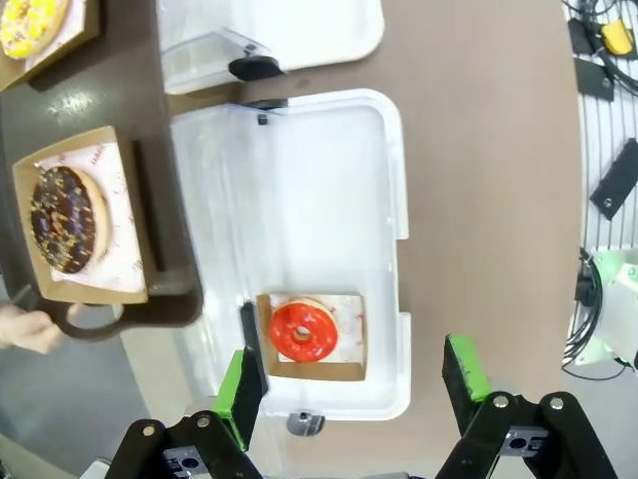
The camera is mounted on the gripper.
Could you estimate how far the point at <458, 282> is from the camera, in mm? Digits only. 464
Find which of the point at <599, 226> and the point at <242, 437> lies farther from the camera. point at <599, 226>
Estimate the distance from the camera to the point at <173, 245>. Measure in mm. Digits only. 259
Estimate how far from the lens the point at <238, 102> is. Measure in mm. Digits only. 451
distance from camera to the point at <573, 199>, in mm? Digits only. 407
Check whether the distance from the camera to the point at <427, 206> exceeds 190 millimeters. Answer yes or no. Yes.
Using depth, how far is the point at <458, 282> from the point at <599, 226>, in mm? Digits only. 335
